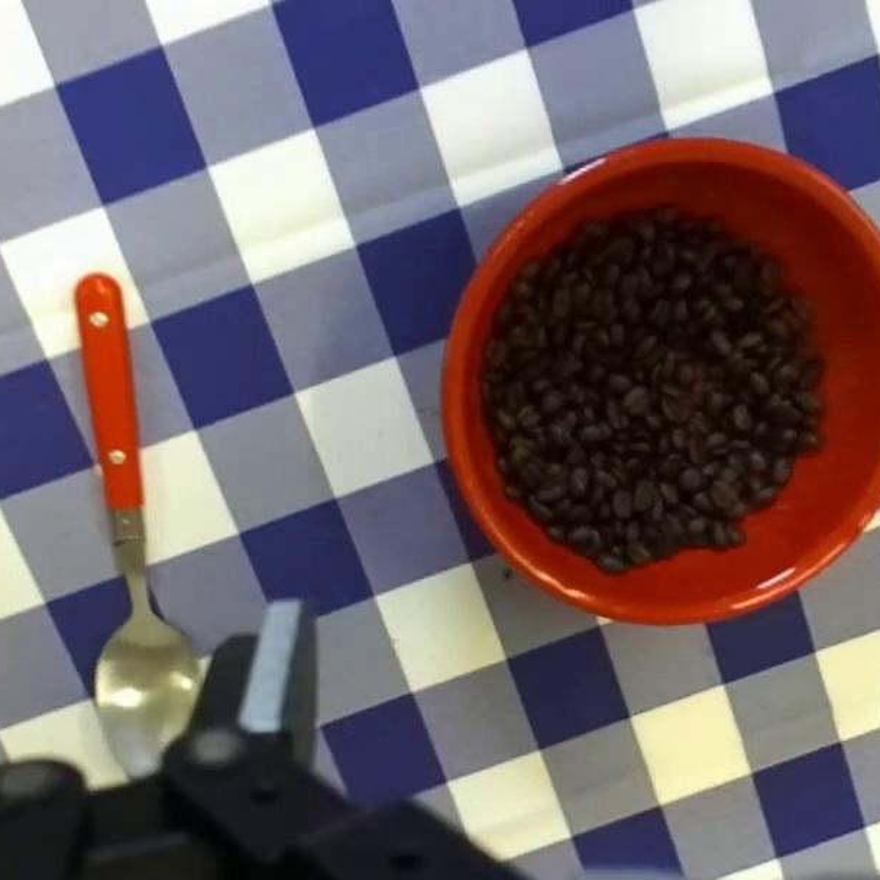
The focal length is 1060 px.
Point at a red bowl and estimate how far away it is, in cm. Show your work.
Position in the image: (872, 348)
Edge pixels: (563, 182), (799, 583)
Span in the image = √((799 − 563)² + (583 − 182)²) = 465 px
Actual span ≈ 16.1 cm
Distance = focal length × actual span ÷ span in the image = 1060 × 16.1 ÷ 465 = 36.7 cm
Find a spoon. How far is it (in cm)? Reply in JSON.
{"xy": [126, 501], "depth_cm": 40.4}
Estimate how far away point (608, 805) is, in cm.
45.2
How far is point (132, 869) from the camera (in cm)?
10.8
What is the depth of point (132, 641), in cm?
42.1
